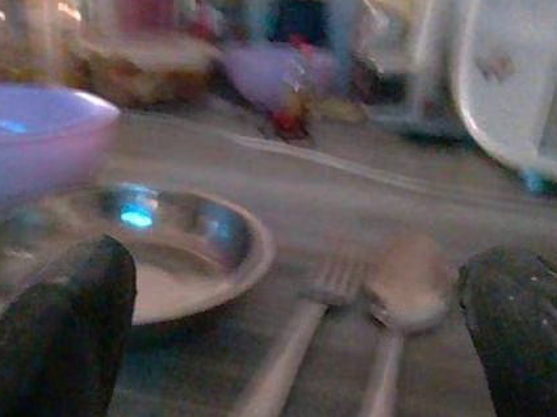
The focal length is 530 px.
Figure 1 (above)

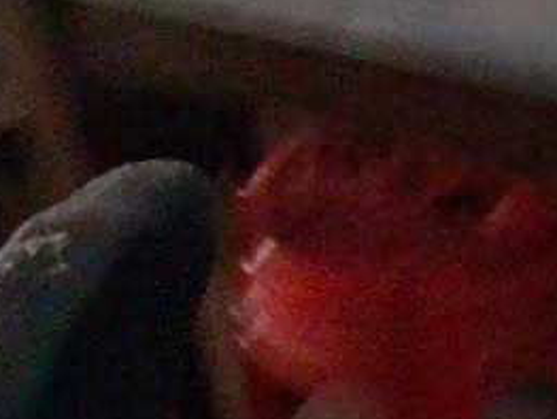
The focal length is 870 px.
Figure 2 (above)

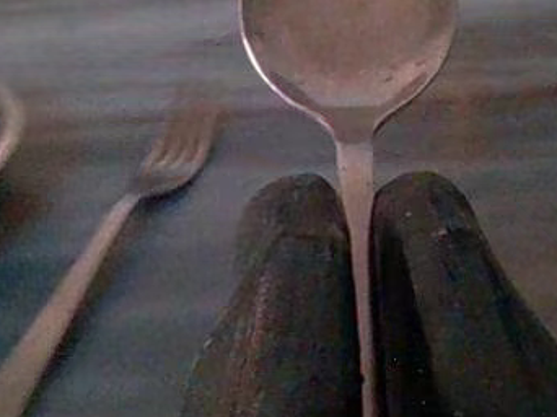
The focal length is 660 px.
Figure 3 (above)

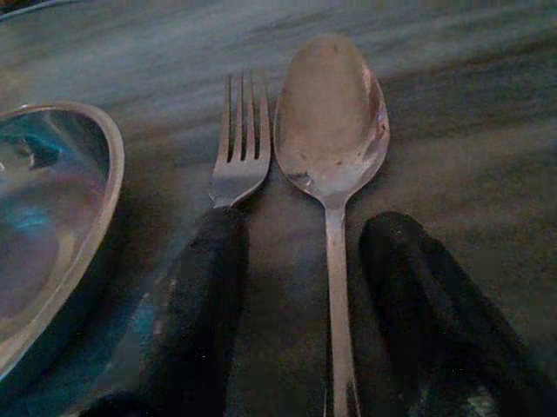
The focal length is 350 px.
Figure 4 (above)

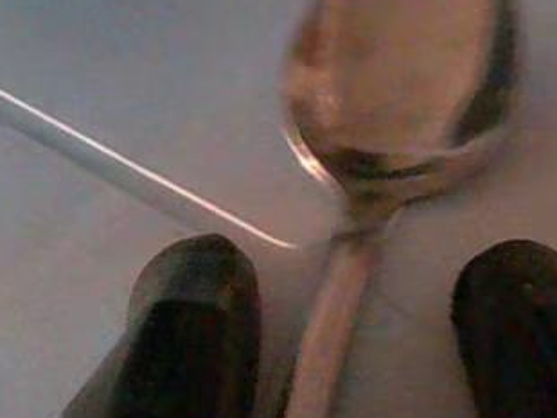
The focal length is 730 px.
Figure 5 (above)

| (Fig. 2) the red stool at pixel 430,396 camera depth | 66.1 cm |
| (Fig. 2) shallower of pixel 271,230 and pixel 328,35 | pixel 328,35 |
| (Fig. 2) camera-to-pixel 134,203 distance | 8.4 cm |
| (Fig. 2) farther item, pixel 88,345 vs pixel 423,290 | pixel 423,290 |
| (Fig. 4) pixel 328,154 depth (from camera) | 12.3 cm |
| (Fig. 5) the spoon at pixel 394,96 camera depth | 11.6 cm |
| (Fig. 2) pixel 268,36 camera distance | 45.1 cm |
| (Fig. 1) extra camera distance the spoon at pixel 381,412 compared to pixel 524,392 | 11.8 cm |
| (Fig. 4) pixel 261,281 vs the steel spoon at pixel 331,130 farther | the steel spoon at pixel 331,130 |
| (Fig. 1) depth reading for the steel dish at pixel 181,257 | 28.1 cm |
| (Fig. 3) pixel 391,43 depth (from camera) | 13.1 cm |
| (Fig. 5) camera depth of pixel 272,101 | 13.0 cm |
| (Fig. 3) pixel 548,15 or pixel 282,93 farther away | pixel 548,15 |
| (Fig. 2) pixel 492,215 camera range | 64.7 cm |
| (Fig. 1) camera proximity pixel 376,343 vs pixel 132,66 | pixel 376,343 |
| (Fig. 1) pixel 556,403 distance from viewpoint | 6.9 cm |
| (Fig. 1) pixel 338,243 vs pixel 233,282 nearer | pixel 233,282 |
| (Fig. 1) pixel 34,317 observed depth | 6.6 cm |
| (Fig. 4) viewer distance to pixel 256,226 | 11.9 cm |
